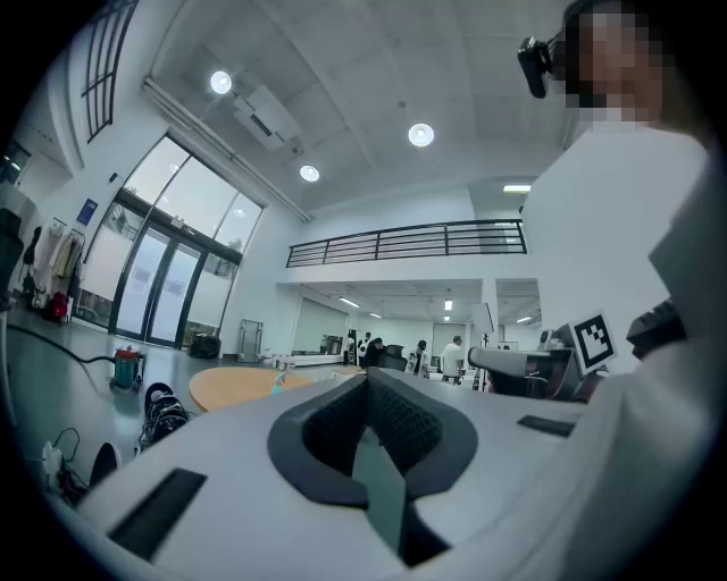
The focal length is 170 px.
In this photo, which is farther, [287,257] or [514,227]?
[287,257]

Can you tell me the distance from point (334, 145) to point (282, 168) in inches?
69.29

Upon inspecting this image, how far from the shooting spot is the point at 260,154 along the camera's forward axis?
3555mm

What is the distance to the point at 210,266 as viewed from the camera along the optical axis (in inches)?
126.19

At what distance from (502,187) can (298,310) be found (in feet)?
23.387

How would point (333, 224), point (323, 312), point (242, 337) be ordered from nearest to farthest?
point (242, 337) < point (333, 224) < point (323, 312)

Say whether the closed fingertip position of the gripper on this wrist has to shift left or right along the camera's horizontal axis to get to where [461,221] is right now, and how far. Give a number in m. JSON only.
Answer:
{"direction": "right", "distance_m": 1.897}

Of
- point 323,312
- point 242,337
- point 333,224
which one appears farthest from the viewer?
point 323,312

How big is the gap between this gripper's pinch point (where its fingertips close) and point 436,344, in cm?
783.3

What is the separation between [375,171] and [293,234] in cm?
309.0

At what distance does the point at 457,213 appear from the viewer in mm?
3178

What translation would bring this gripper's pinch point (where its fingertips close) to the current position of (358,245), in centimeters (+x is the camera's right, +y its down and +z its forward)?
(-14.1, -101.8, 381.9)

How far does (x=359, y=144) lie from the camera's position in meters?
3.613

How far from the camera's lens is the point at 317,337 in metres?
6.393

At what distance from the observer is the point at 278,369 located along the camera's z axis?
409.5 cm

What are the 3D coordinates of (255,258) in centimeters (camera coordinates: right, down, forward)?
(-286.4, -76.0, 405.1)

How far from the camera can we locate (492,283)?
2341 millimetres

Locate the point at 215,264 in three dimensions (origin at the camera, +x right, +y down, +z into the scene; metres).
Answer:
(-3.522, -0.523, 3.311)

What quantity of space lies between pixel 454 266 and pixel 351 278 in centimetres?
196.8

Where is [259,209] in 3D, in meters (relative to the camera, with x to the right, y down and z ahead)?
(-3.012, -2.245, 4.270)

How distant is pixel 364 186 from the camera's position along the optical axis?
4.298 metres

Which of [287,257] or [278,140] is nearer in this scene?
[278,140]

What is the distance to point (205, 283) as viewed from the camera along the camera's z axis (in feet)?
10.189

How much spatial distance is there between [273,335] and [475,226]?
5636 millimetres

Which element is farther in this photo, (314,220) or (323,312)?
(323,312)

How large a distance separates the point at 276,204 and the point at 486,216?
600.7 cm

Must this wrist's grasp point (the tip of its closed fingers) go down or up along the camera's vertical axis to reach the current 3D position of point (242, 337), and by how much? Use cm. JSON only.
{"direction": "down", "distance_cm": 118.9}
